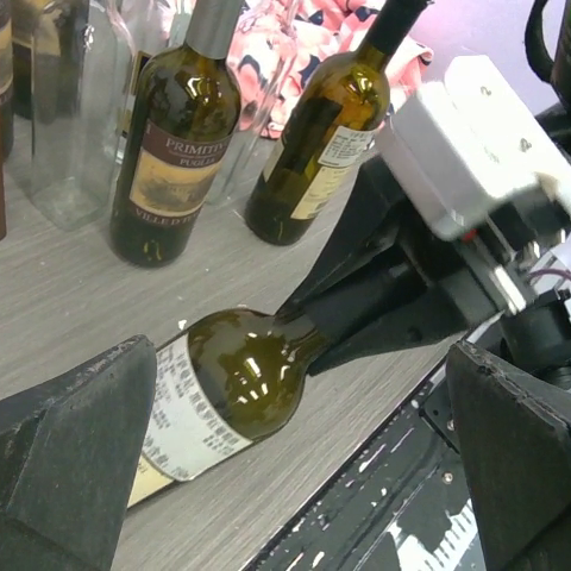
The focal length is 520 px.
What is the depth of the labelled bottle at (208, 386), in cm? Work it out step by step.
Actual size ≈ 6.5 cm
Edge pixels: (180, 336), (243, 448)
Size in pixels = √((243 - 180)² + (448 - 336)²) = 129 px
Distance = focal length · actual size / size in pixels = 520 · 6.5 / 129 = 26.2 cm
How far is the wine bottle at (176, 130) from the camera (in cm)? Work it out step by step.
Actual size ≈ 7.0 cm
Edge pixels: (131, 121), (229, 141)
Size in pixels = √((229 - 131)² + (141 - 121)²) = 100 px
Distance = focal length · actual size / size in pixels = 520 · 7.0 / 100 = 36.4 cm
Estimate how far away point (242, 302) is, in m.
0.51
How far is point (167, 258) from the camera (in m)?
0.48
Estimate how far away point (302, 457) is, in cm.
45.6
